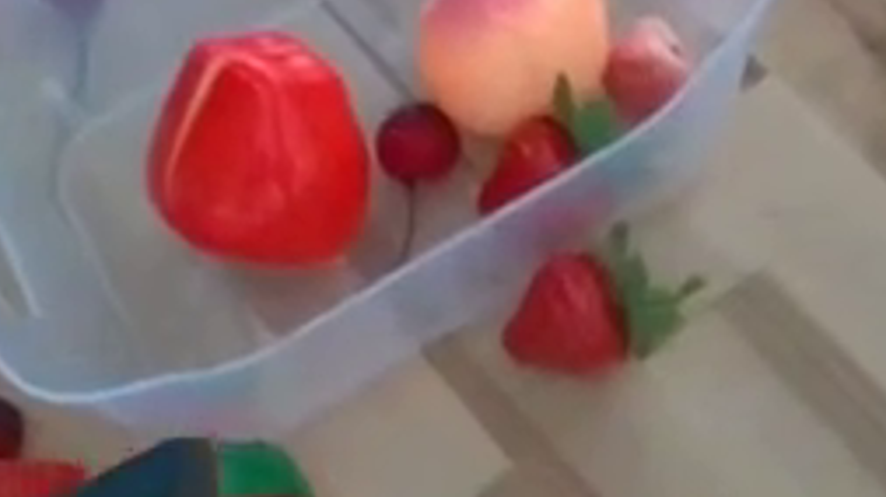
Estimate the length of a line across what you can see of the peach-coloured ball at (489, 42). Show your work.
Actual size: about 5.7 cm
Endpoints: (414, 42), (611, 42)
Size in the image = 611 - 414 = 197 px
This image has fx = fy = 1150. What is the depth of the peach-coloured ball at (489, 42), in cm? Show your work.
Distance from the camera = focal length * actual size / size in the image = 1150 * 5.7 / 197 = 33.3 cm
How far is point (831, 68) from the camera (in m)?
0.338
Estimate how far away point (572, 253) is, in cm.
29.7
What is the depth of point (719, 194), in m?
0.325
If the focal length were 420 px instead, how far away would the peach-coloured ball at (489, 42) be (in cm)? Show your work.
Distance from the camera = focal length * actual size / size in the image = 420 * 5.7 / 197 = 12.2 cm
